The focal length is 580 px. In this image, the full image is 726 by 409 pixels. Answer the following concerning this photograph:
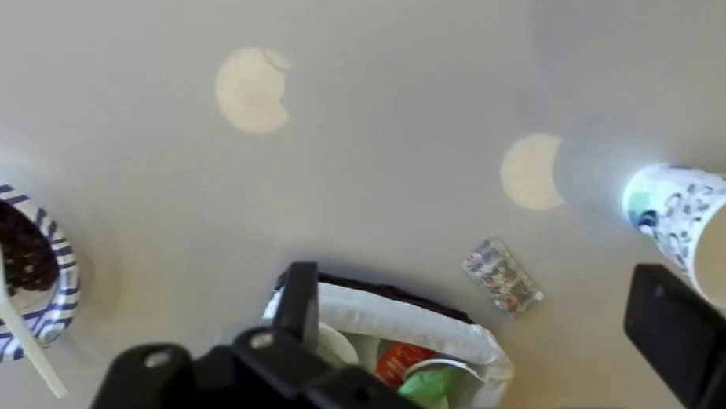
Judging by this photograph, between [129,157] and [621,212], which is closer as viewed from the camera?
[129,157]

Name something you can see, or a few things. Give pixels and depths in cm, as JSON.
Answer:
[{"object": "white paper cup", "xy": [673, 210], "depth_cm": 40.5}]

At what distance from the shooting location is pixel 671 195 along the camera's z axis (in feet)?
1.369

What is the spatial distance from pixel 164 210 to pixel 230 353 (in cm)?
35.3

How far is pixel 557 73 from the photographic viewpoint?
1.426 ft

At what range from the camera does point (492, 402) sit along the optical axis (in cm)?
41.2

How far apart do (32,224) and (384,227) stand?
26.5 cm

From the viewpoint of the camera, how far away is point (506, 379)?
1.326 ft

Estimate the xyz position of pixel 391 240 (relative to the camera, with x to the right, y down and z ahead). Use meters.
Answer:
(0.023, 0.029, 0.461)

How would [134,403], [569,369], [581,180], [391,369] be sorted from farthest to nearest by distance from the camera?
1. [569,369]
2. [581,180]
3. [391,369]
4. [134,403]

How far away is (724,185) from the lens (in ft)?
1.276

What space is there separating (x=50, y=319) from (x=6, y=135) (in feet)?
0.452

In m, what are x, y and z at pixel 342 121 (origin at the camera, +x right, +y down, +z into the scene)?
(-0.015, -0.062, 0.432)

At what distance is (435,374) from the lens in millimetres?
407

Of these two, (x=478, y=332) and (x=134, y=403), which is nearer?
(x=134, y=403)

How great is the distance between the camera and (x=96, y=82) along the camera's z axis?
412mm

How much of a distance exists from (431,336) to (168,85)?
258 millimetres

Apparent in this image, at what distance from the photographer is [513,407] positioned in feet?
1.690
